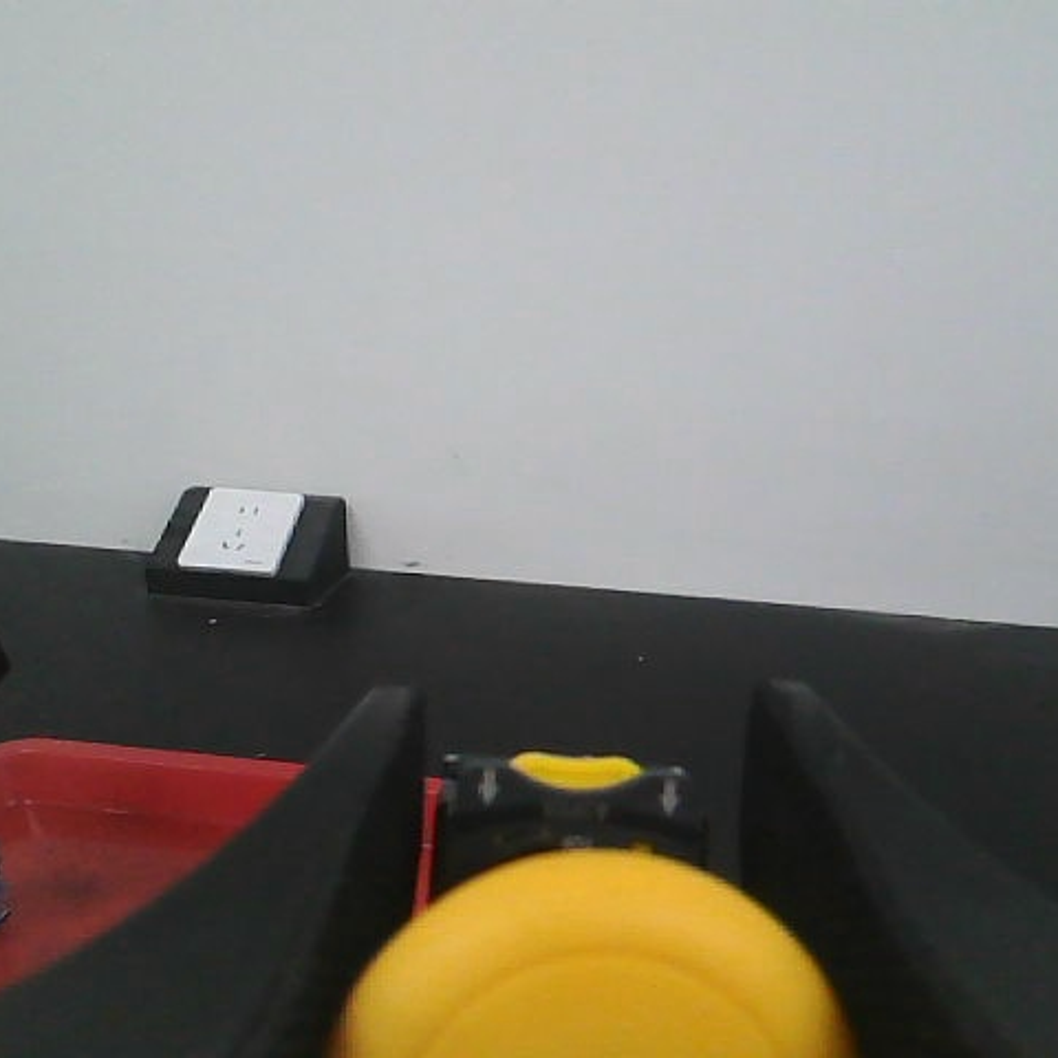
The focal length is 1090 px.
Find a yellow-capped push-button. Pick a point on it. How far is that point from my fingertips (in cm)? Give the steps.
Where the fingertips would meet: pixel (589, 770), depth ≈ 12.0 cm
Yellow-capped push-button: pixel (598, 970), depth ≈ 7.7 cm
Forward = object depth - fingertip depth = 7.7 - 12.0 = -4.3 cm
Right of the fingertips ≈ 0.1 cm
Down from the fingertips ≈ 0.3 cm
Straight-line distance = √(forward² + right² + down²) = √((-4.3)² + 0.1² + 0.3²) = 4.3 cm
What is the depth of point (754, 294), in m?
0.851
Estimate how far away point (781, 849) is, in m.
0.105
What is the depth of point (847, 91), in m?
0.784
